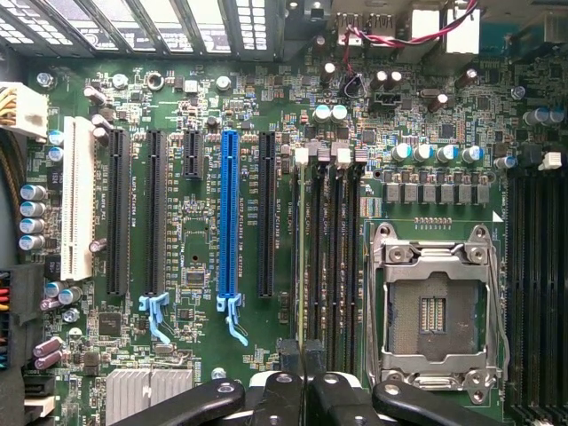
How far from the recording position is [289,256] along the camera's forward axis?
0.201 meters

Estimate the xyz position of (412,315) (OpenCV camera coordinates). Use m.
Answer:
(0.074, 0.056, 0.199)

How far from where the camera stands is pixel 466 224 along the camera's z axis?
20.4 centimetres

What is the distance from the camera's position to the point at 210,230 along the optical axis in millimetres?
200

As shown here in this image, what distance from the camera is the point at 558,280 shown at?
20.3 centimetres

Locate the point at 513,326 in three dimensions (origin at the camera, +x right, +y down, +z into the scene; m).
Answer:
(0.134, 0.064, 0.202)

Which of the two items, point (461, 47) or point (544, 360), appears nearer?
point (461, 47)

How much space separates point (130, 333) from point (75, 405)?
5.1cm

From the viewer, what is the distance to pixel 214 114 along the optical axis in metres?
0.201

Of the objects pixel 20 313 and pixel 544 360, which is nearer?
pixel 20 313

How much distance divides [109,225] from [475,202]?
8.13 inches

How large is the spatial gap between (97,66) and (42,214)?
90 millimetres

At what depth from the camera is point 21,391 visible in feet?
0.561

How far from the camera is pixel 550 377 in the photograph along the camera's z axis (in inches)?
7.89

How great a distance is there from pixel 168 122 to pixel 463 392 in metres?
0.233

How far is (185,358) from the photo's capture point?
19.8 centimetres

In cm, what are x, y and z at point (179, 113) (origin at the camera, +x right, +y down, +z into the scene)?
(-6.0, -6.0, 20.0)

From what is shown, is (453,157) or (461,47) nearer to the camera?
(461,47)

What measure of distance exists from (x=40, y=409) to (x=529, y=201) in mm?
299

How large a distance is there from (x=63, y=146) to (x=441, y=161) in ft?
0.706

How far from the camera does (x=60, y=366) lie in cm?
19.6
